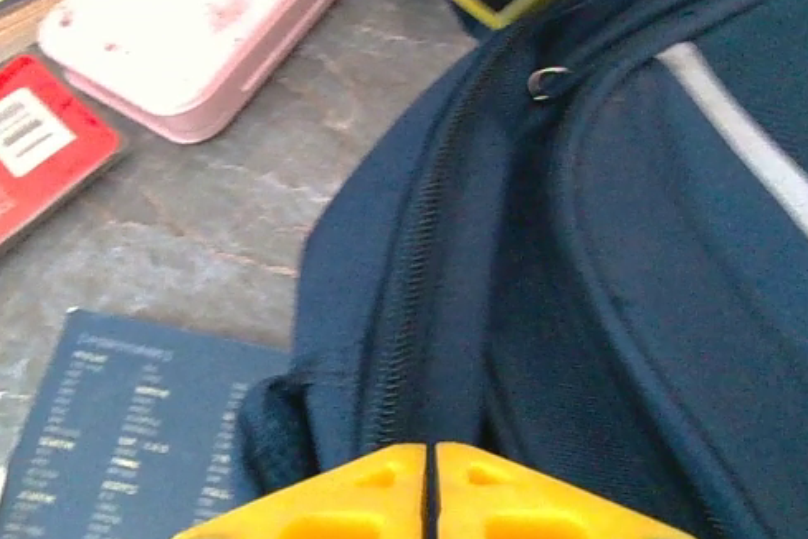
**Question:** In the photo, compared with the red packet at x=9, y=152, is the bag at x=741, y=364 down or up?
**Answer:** Down

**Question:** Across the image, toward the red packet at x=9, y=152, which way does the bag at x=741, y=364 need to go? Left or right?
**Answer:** Left

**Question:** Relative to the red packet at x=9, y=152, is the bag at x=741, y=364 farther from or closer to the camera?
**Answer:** Closer

